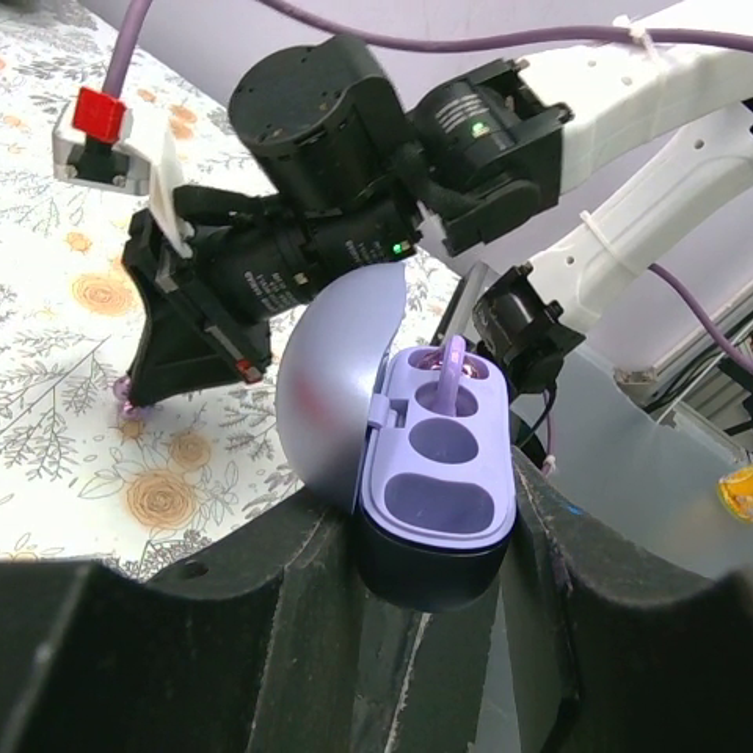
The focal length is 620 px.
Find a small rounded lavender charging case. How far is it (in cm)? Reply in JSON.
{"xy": [400, 438], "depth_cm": 11.2}
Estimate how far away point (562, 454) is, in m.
0.65
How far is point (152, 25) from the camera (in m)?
0.73
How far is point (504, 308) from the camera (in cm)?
50.6
